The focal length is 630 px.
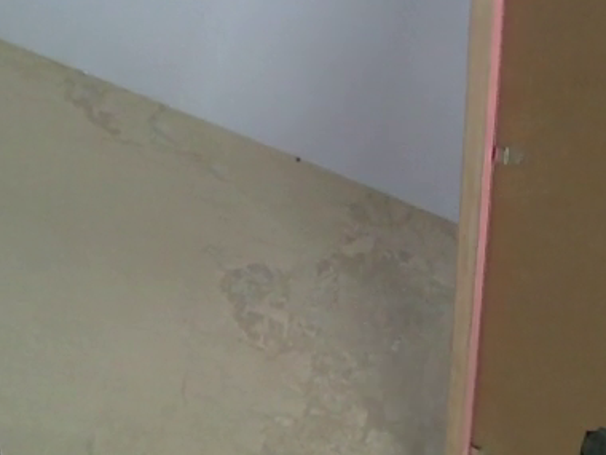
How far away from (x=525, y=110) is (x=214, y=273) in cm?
27.3

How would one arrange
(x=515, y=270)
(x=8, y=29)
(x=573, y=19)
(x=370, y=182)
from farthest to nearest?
(x=370, y=182)
(x=8, y=29)
(x=515, y=270)
(x=573, y=19)

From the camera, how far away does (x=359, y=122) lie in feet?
1.990

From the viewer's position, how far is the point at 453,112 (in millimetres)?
600

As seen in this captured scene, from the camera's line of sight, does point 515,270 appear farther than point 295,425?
No

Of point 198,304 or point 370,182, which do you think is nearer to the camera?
point 198,304

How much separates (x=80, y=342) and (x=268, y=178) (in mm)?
256

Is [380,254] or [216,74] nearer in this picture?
[216,74]

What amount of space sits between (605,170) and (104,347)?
1.051ft

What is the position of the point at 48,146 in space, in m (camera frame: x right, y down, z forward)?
(-0.199, -0.063, 0.481)

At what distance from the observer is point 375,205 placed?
0.668m

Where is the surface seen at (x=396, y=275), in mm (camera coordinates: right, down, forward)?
(93, 48, 625)

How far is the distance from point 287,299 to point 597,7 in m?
0.322

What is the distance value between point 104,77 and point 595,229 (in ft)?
1.386

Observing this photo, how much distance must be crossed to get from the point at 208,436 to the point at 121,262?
0.142 meters

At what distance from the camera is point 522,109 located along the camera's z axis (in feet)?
1.081

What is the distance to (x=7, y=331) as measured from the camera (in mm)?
386

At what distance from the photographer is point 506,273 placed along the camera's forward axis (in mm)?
352

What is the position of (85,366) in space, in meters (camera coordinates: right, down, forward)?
(-0.143, 0.091, 0.400)

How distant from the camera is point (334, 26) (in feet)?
1.706

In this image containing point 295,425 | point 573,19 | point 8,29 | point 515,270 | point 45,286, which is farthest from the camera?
point 8,29

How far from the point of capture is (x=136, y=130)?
0.541m

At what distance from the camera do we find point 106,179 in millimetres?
494
